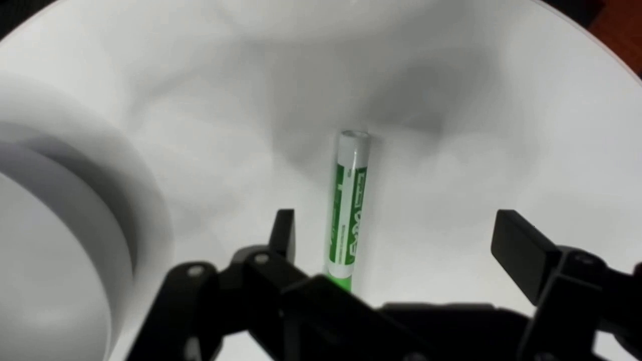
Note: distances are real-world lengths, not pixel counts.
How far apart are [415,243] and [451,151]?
6.6 centimetres

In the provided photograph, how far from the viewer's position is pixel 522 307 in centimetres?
26.1

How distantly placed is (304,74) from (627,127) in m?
0.188

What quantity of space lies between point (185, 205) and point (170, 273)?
5.39 inches

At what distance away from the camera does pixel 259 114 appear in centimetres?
21.5

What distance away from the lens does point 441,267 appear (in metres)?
0.250

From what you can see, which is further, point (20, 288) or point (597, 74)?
point (20, 288)

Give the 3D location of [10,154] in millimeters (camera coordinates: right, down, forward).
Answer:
(-160, -14, 187)

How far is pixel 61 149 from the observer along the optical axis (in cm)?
22.5

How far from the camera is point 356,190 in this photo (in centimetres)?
21.5

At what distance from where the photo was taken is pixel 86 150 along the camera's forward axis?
22.5 cm

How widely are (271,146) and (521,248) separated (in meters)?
0.143

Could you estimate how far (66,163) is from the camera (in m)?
0.228

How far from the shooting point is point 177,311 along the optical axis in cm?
9.1

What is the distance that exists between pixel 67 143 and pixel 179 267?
6.62 inches

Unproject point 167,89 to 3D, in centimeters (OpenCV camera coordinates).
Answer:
(-9.0, -5.3, 21.0)

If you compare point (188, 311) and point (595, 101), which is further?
point (595, 101)

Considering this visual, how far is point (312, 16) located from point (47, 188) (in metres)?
0.156

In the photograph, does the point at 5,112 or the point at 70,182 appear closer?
the point at 70,182

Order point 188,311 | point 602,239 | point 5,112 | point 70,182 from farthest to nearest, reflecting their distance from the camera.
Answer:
point 602,239
point 5,112
point 70,182
point 188,311

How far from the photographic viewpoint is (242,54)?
202 mm

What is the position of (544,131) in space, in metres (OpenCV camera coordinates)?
(0.129, -0.030, 0.215)

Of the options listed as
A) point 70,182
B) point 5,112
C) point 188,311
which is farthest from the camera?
point 5,112
